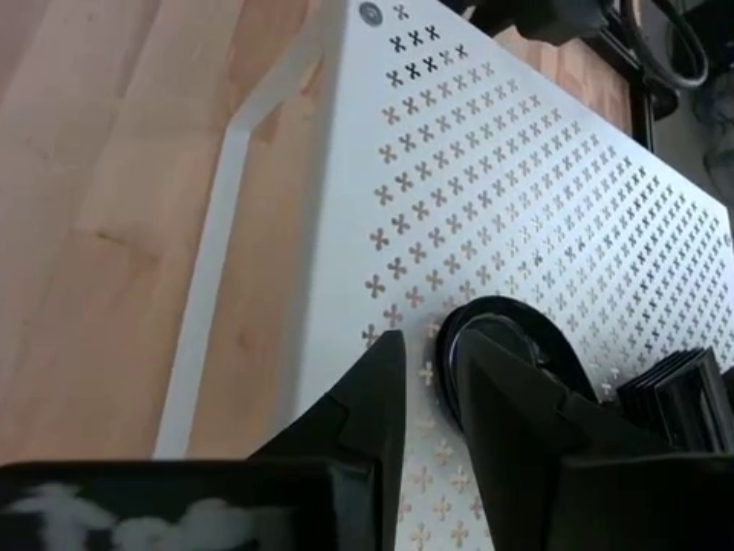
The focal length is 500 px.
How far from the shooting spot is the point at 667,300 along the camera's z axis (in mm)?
266

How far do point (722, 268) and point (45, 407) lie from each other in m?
0.396

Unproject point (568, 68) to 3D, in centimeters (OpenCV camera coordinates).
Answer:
(23.3, -24.0, 56.2)

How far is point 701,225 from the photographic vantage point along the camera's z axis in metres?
0.312

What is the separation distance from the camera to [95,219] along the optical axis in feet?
0.855

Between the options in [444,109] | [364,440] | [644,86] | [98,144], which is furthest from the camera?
[644,86]

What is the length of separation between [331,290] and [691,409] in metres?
0.171

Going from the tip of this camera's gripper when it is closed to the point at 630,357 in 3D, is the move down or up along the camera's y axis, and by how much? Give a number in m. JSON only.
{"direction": "down", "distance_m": 0.022}

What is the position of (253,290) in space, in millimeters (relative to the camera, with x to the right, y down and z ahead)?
(-67, 8, 298)

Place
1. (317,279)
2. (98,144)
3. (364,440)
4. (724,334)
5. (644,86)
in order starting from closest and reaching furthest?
(364,440) → (317,279) → (98,144) → (724,334) → (644,86)

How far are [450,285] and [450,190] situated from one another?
0.037 meters

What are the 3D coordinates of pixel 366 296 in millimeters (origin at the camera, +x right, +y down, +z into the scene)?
(0, 6, 155)

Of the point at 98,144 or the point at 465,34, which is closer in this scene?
the point at 465,34

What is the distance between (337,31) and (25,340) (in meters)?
0.194

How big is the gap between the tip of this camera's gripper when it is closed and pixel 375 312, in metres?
0.049

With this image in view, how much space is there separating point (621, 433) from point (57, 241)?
10.41 inches

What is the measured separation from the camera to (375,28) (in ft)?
0.596

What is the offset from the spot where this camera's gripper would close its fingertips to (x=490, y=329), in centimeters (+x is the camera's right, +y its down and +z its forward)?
(2.5, 0.1, 5.9)

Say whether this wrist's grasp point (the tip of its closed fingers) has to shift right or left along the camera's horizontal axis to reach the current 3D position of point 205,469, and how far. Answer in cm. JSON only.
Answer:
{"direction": "left", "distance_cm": 2.8}

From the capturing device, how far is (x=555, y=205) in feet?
0.734

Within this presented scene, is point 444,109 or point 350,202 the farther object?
point 444,109

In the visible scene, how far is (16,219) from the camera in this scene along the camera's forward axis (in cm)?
24.2

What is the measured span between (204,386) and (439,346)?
16.0 centimetres

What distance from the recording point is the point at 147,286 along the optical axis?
267mm

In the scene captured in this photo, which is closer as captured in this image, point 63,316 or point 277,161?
point 63,316

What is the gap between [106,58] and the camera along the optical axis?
28.0 cm

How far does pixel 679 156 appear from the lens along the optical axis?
267.6 cm
